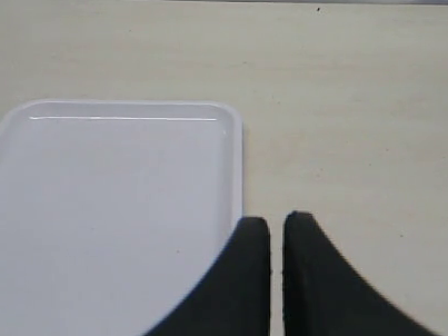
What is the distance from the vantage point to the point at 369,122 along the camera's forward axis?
473mm

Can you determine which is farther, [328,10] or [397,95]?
[328,10]

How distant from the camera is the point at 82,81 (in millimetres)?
532

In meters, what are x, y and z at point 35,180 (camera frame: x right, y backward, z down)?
(-0.139, -0.417, 0.009)

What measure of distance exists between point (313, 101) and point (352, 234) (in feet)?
0.549

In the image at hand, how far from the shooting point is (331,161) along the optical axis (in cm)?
43.1

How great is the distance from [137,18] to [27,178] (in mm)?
297

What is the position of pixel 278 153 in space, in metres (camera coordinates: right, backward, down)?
(0.044, -0.439, -0.011)

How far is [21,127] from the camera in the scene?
1.543ft

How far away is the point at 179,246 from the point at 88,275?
0.058 meters

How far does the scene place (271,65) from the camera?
55.5cm

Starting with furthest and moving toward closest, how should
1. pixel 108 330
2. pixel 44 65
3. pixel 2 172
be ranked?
pixel 44 65 → pixel 2 172 → pixel 108 330

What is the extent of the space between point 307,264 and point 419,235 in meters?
0.302

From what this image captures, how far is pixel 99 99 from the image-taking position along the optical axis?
506 mm

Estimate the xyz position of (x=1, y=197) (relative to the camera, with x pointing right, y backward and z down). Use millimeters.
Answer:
(-157, -404, 20)

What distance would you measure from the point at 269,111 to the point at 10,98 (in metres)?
0.235

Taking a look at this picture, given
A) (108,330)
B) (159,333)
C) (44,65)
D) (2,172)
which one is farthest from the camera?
(44,65)

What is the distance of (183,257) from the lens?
0.357m

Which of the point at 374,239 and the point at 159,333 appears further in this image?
the point at 374,239

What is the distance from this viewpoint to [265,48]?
1.924 ft

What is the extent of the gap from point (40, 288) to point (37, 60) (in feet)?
0.986

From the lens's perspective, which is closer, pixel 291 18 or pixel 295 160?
pixel 295 160

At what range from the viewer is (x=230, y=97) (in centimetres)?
50.7
